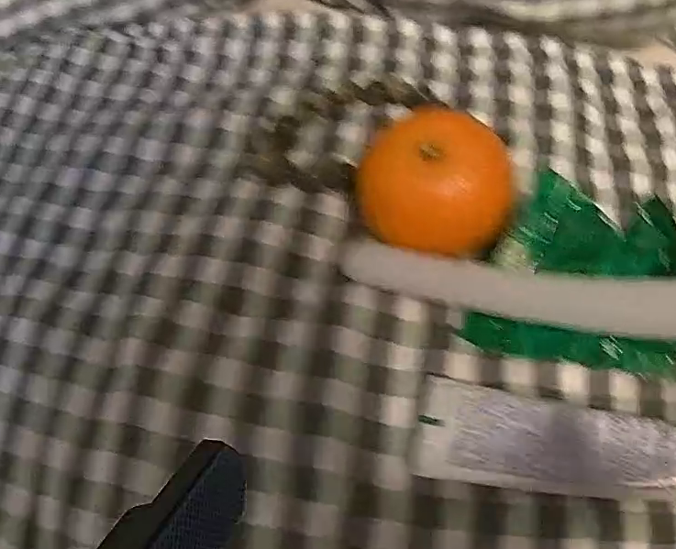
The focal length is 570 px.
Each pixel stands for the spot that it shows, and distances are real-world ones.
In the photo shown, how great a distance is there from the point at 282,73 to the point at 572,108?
0.143 metres

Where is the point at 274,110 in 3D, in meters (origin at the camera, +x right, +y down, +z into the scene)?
(-0.032, -0.075, 0.256)

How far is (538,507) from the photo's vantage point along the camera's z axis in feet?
0.490

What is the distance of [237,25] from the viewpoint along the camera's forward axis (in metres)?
0.293

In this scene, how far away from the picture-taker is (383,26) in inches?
11.04

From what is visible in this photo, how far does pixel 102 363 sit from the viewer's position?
0.613 ft

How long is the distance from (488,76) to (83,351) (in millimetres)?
217

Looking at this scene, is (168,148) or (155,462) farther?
(168,148)

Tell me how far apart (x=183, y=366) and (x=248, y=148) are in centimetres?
10.4

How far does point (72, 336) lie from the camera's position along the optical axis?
0.195m

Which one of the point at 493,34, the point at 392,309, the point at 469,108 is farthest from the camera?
the point at 493,34

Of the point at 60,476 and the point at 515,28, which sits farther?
the point at 515,28

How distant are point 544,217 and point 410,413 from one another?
82 mm

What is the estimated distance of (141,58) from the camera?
289 mm

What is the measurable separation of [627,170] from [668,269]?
2.91 inches

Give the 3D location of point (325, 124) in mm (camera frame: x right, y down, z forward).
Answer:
(-7, -67, 249)

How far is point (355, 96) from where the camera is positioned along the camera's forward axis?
25.6 cm

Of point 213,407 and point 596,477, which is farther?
point 213,407

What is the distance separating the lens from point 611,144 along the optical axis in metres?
0.233

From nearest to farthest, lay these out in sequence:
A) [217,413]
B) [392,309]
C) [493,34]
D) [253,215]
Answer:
[217,413] → [392,309] → [253,215] → [493,34]

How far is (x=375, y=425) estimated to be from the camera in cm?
16.8

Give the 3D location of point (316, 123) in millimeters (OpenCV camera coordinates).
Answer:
(-11, -67, 250)

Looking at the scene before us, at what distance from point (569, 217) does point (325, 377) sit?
3.90 inches
